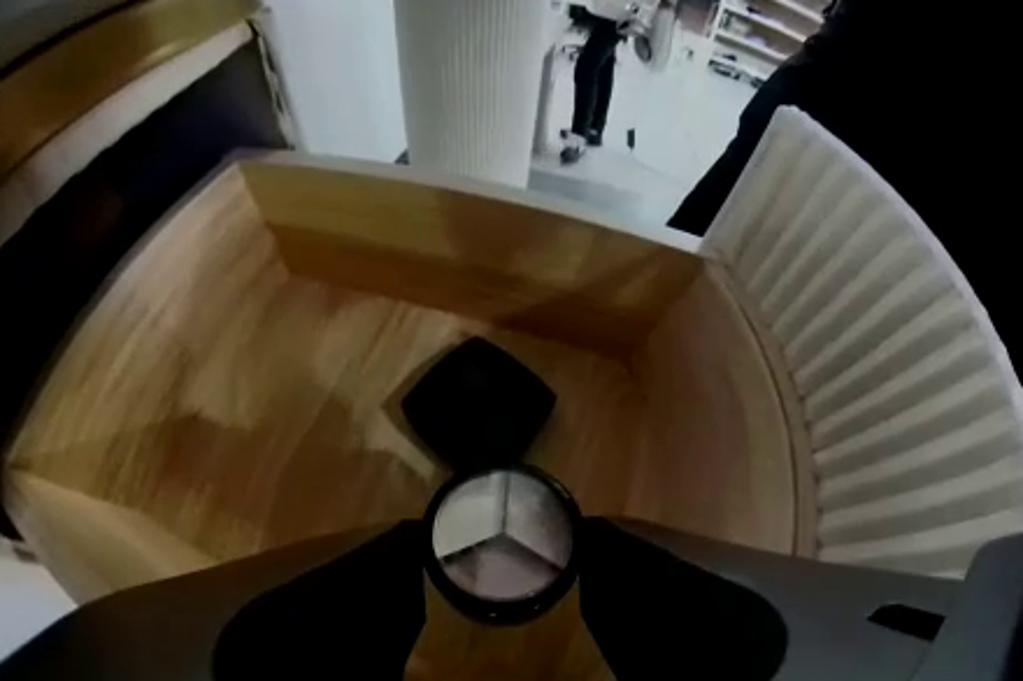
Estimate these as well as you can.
### Tell me the width of the black square makeup case in the real world. I need it in millimetres.
74 mm.

### Out of the black square makeup case and the white ribbed bin, which is closer in?
The black square makeup case.

### So which is further, the open wooden drawer or the small round makeup pot?
The open wooden drawer.

### The open wooden drawer at pixel [210, 389] to the black square makeup case at pixel [480, 403], how far, in millimetres?
178 mm.

